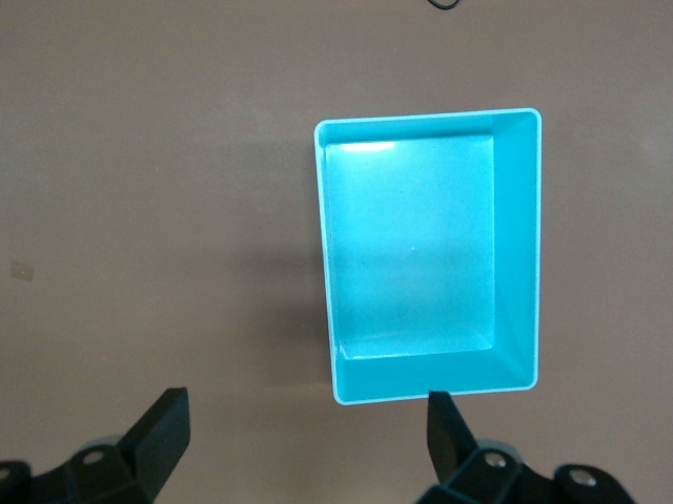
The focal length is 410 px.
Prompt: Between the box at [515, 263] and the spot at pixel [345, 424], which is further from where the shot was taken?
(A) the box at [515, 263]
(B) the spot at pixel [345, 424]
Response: B

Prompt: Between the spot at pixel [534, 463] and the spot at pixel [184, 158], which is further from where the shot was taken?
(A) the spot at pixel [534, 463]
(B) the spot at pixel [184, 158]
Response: A

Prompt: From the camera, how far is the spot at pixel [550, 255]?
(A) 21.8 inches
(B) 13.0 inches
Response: A

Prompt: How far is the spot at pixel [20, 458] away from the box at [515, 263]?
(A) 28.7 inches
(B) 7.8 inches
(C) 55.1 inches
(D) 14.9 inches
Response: A

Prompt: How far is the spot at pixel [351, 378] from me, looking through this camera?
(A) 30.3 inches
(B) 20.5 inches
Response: B

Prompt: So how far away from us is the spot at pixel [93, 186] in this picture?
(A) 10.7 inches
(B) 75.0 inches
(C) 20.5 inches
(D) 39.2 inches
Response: C

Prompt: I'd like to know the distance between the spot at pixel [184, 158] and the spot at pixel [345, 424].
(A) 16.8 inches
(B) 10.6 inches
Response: A

